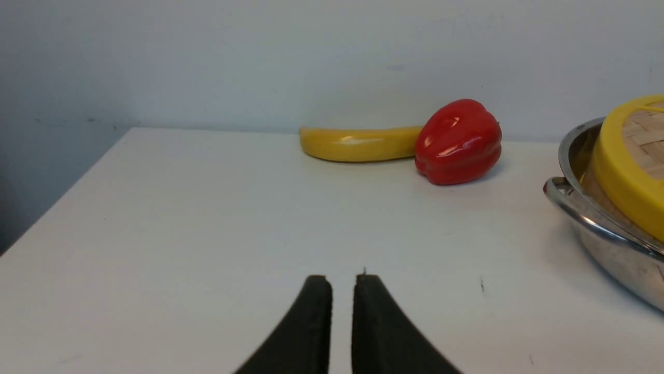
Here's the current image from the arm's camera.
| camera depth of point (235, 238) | 0.39 metres |
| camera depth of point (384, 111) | 0.54 metres |
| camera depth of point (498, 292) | 0.35 metres |
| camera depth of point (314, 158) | 0.51 metres |
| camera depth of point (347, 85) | 0.52 metres |
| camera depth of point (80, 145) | 0.58 metres |
